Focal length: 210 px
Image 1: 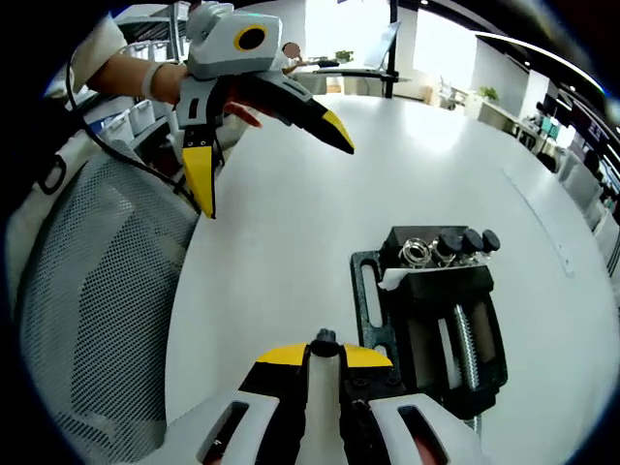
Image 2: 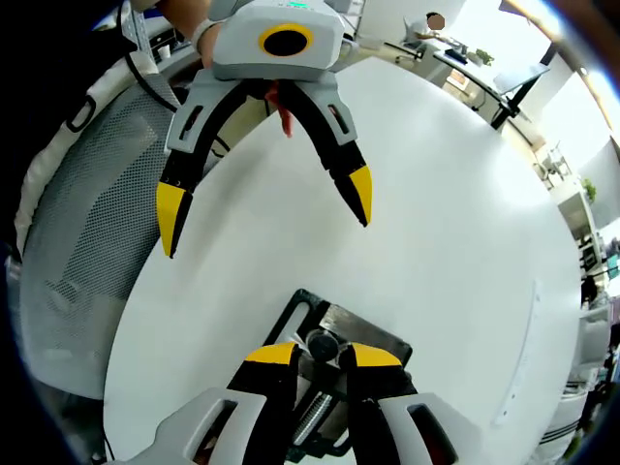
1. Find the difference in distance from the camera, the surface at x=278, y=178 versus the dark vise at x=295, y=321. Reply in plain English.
Depth difference is 4.6 centimeters.
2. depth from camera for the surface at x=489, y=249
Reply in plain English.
I'd say 23.6 centimeters.
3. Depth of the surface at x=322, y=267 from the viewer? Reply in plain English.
The camera is 20.5 centimeters from the surface at x=322, y=267.
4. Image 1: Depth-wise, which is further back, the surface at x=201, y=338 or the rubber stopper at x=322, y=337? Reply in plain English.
The surface at x=201, y=338.
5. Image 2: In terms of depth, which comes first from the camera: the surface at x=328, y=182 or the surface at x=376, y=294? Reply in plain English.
The surface at x=376, y=294 is in front.
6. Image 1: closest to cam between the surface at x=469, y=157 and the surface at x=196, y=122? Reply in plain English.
The surface at x=196, y=122 is nearer the lens.
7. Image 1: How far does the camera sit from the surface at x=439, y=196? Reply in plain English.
It's roughly 23.7 centimeters from the lens.
